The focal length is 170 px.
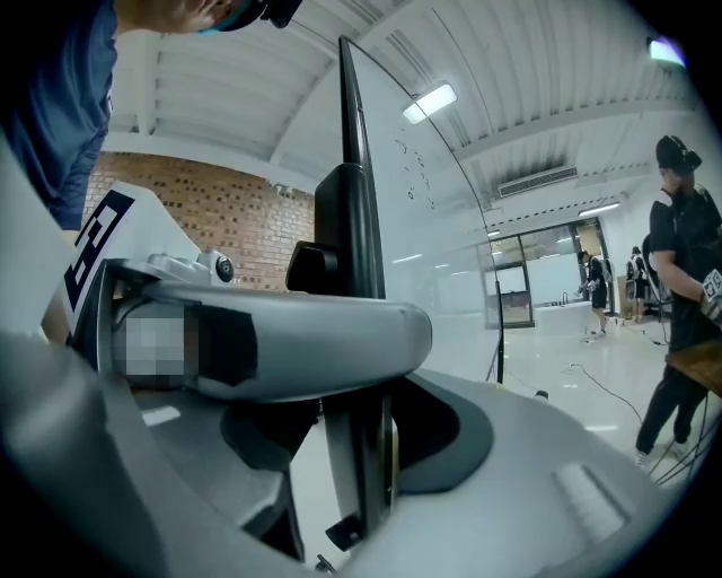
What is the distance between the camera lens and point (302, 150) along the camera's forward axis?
53.55 inches

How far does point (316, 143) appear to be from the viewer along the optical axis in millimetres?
1331

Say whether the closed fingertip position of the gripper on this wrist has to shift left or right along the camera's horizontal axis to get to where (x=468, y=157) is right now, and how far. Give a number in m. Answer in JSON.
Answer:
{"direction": "right", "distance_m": 1.113}

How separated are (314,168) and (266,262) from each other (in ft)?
3.953

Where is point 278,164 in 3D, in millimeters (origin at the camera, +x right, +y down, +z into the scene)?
(-815, -1178, 1347)

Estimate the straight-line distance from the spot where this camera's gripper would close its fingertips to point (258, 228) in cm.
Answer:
147.3

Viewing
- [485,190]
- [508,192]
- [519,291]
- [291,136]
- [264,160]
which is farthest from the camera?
[519,291]

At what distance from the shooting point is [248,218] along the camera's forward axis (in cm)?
115.5

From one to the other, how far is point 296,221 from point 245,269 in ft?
2.084

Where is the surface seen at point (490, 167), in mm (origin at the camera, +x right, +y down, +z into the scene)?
(1595, -1473, 1568)

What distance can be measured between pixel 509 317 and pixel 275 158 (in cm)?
477.1

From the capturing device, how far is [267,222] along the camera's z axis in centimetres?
127.1

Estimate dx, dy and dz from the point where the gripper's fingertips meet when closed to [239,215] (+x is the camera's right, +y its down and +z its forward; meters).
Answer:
(-0.946, -0.603, 0.996)

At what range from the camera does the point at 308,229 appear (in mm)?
1546

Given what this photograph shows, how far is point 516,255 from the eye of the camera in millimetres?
2976

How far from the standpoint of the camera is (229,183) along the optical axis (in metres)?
1.040

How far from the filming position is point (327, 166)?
1.640 meters

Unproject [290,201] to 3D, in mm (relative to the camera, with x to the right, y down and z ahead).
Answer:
(-673, -790, 1434)

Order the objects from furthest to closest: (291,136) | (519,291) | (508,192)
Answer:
(519,291)
(508,192)
(291,136)

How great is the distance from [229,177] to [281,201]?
1.619ft

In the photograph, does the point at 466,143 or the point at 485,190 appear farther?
the point at 485,190

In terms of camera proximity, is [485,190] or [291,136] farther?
[485,190]

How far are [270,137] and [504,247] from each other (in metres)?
4.554

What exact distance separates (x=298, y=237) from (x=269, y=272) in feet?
1.403

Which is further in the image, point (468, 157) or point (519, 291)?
point (519, 291)

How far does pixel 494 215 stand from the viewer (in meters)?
2.643
